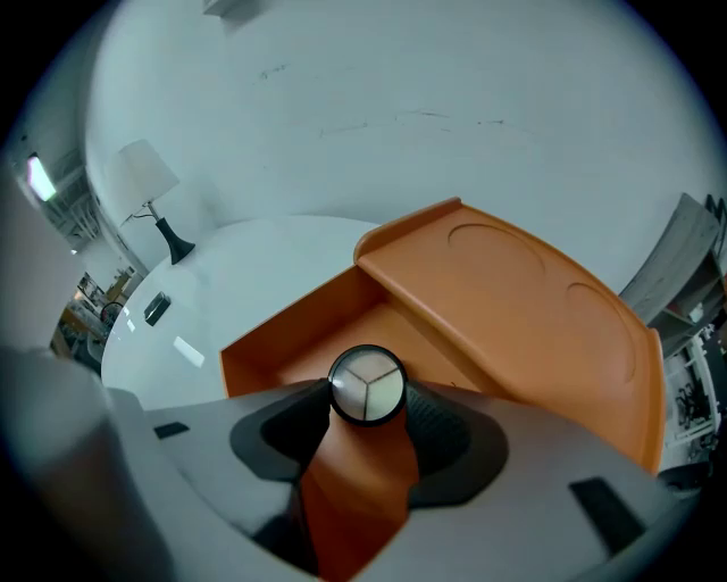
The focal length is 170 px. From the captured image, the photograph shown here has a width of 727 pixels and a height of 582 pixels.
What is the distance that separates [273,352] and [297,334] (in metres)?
0.025

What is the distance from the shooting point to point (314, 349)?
146 millimetres

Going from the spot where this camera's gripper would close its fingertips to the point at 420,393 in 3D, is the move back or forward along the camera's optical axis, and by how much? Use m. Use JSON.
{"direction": "back", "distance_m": 0.033}

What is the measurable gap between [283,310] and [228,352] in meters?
0.051

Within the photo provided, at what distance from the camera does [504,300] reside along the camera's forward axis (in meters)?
0.084

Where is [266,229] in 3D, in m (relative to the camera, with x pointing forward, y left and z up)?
(0.357, 0.233, 0.153)

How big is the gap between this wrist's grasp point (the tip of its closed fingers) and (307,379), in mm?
51

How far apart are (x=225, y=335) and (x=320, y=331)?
13.9 centimetres

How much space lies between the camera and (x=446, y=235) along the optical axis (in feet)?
0.415

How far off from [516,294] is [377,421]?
0.364ft

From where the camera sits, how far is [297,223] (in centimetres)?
34.6

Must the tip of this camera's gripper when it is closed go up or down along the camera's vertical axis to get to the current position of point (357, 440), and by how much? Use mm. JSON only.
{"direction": "down", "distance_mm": 48}

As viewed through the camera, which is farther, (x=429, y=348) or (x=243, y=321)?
(x=243, y=321)

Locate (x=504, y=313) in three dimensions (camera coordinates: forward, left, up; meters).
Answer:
(0.079, -0.076, -0.010)

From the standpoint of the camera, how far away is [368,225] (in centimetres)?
29.2

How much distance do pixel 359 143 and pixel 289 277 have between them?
257 mm

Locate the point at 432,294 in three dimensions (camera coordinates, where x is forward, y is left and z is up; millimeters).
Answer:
(93, -37, -1)

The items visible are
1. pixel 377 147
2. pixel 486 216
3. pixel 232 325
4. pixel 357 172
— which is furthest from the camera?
pixel 357 172

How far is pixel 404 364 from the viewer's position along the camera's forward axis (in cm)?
12.8

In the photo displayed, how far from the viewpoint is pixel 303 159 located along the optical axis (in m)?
0.280

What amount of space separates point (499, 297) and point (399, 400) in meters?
0.084

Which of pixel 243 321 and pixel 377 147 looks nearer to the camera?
pixel 243 321

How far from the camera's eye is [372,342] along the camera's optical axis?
14.3cm

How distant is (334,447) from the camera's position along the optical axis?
95 millimetres

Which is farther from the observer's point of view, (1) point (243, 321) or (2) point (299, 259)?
(2) point (299, 259)

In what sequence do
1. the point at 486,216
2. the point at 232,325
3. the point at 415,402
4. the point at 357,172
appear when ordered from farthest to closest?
the point at 357,172 → the point at 232,325 → the point at 486,216 → the point at 415,402

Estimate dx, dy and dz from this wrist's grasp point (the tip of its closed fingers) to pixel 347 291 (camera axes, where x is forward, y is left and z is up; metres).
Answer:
(0.030, 0.008, 0.055)
